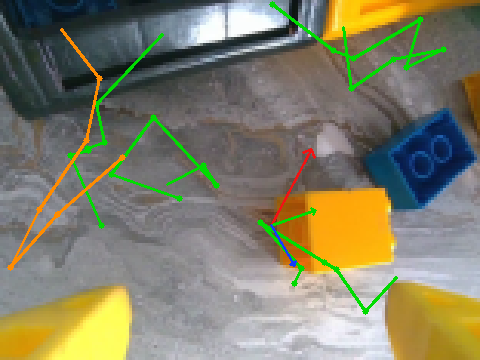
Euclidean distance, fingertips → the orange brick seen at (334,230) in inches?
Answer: 2.4 inches.
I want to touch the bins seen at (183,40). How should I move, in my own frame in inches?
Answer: Left 1.0 inches; up 2.3 inches; forward 2.7 inches.
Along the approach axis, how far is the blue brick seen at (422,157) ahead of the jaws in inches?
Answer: 3.7 inches.
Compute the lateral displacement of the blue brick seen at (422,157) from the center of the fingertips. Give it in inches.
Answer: Right 3.2 inches.
